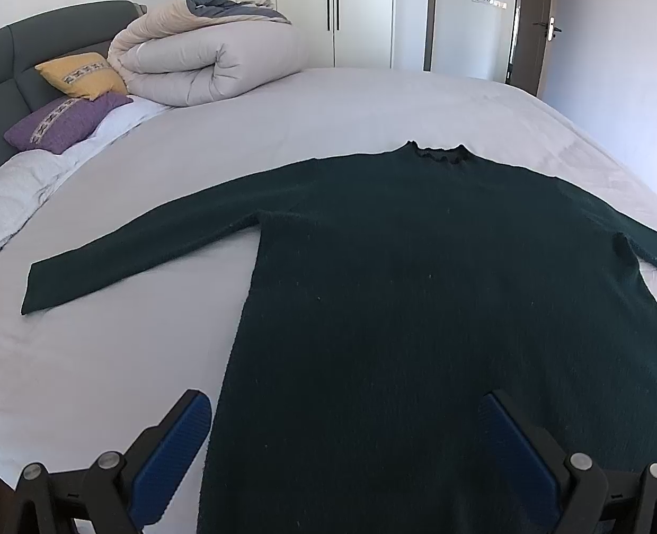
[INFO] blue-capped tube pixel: not in the image
[INFO] bed in frame: yes
[INFO] sweater in frame: yes
